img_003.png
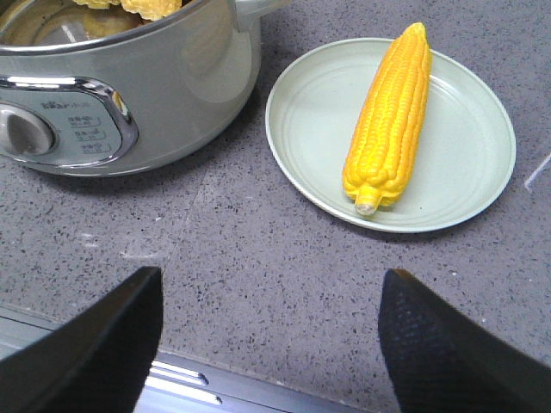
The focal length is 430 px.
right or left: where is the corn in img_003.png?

Right

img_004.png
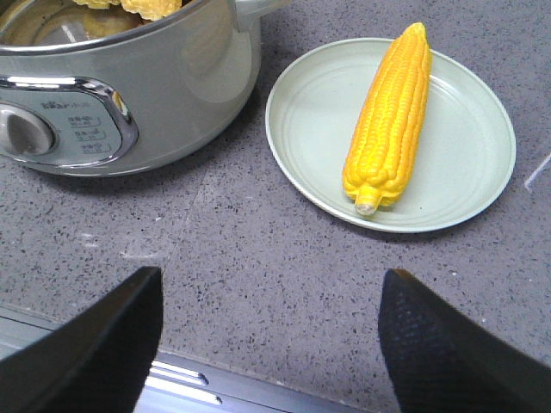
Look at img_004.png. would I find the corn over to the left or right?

Right

